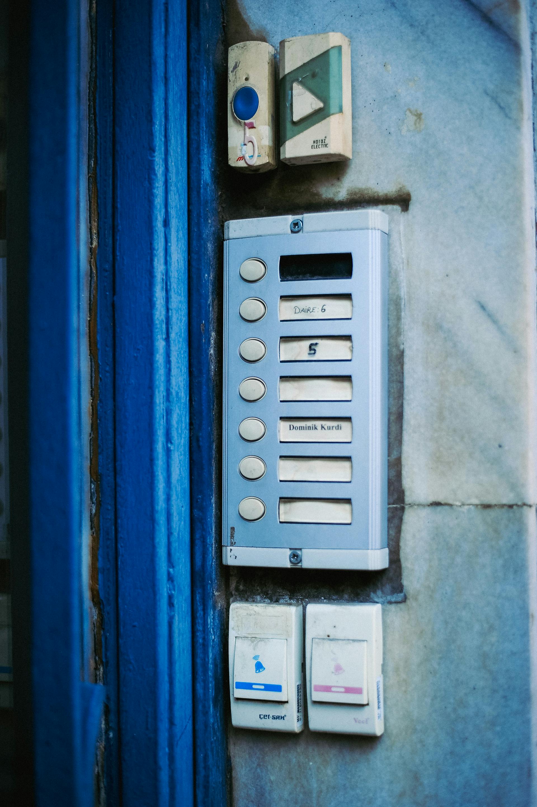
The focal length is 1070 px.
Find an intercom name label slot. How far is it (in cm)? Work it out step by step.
Location: (315, 430)
Edges: (280, 430), (351, 430)
Size in pixels = 351 - 280 = 71 px
Actual size ≈ 4.5 cm
Distance = focal length * actual size / size in pixels = 1070 * 4.5 / 71 = 67.8 cm
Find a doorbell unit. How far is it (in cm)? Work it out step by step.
Location: (251, 106)
Edges: (251, 42), (251, 171)
Size in pixels = 171 - 42 = 129 px
Actual size ≈ 8.3 cm
Distance = focal length * actual size / size in pixels = 1070 * 8.3 / 129 = 68.8 cm
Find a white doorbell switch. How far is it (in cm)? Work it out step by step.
Location: (315, 99)
Edges: (313, 160), (315, 35)
Size in pixels = sqrt((315 - 313)^2 + (160 - 35)^2) = 125 px
Actual size ≈ 8.0 cm
Distance = focal length * actual size / size in pixels = 1070 * 8.0 / 125 = 68.5 cm
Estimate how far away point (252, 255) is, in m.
0.693
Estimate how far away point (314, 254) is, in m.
0.682
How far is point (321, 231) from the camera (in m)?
0.686
